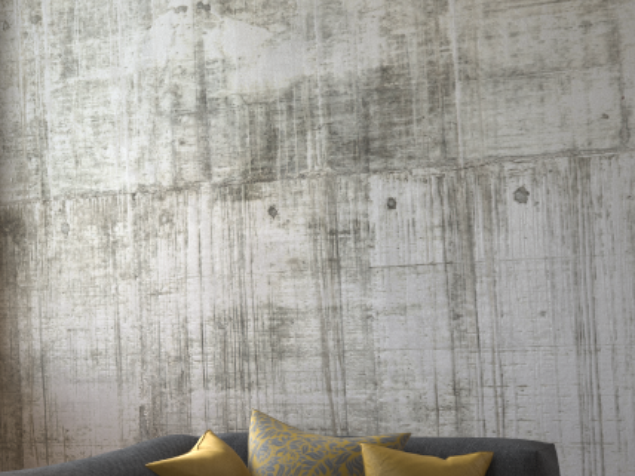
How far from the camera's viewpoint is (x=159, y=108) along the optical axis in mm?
6743

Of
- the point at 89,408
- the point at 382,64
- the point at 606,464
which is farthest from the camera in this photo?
the point at 89,408

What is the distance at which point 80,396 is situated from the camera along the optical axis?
684 centimetres

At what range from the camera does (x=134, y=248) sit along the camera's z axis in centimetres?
676

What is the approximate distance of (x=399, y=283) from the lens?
6282 millimetres

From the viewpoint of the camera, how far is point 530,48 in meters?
6.12

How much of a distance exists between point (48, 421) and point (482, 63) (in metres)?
2.91

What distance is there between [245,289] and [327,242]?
19.1 inches

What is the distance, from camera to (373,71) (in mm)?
6364

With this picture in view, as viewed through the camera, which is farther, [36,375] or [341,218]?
[36,375]

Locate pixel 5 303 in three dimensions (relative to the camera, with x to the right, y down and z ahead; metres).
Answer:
(-1.70, 0.36, 7.02)

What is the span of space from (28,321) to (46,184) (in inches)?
29.3

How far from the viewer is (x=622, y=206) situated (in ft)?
19.6

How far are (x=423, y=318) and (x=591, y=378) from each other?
31.1 inches

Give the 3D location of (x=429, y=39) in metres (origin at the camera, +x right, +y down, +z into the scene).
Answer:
(0.51, -0.93, 6.28)

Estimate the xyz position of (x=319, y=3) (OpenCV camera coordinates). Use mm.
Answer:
(5, -1137, 6467)

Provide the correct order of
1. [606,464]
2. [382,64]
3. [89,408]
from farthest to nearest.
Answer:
[89,408], [382,64], [606,464]

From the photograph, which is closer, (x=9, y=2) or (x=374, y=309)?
(x=374, y=309)

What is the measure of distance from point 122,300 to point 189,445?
9.88 feet

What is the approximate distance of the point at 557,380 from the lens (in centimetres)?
603

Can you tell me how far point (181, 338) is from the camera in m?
6.66

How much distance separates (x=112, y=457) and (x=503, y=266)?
2.98 metres
